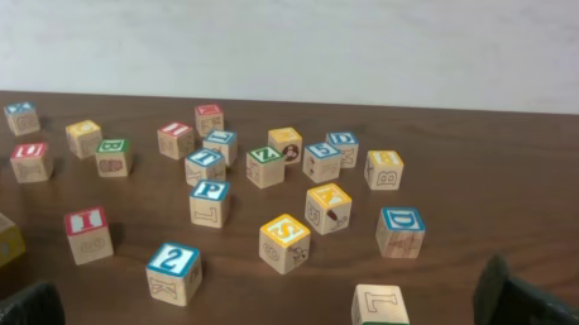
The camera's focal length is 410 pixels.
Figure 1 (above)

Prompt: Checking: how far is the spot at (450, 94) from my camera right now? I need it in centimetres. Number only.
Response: 59.8

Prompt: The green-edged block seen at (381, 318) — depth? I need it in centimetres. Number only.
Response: 25.3

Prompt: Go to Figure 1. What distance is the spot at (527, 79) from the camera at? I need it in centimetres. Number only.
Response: 58.5

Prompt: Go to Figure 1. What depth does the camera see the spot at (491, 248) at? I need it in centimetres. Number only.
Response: 35.8

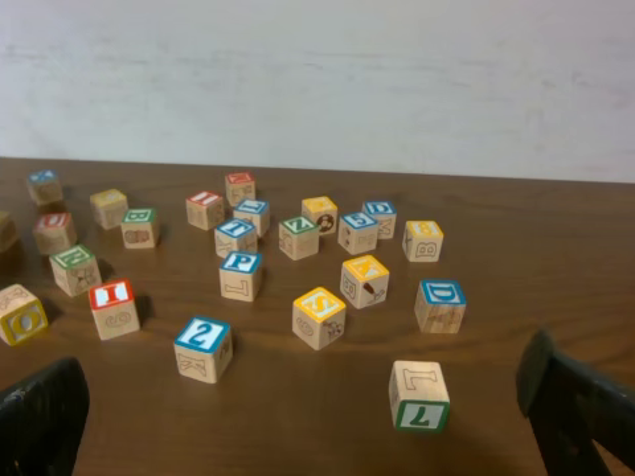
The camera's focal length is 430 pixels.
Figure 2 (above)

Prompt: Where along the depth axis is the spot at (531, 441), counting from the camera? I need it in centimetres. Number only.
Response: 26.5

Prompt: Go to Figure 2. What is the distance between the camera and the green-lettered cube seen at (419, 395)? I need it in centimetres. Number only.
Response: 25.3

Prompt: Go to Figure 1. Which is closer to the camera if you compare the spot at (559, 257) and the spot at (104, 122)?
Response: spot at (559, 257)

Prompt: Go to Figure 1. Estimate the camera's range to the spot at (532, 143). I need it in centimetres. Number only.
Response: 52.6

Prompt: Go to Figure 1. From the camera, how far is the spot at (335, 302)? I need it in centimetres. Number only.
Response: 29.8

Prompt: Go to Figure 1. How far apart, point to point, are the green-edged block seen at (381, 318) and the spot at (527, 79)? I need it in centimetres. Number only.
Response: 47.9

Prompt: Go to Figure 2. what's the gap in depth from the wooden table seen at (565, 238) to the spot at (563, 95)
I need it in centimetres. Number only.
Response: 8.0

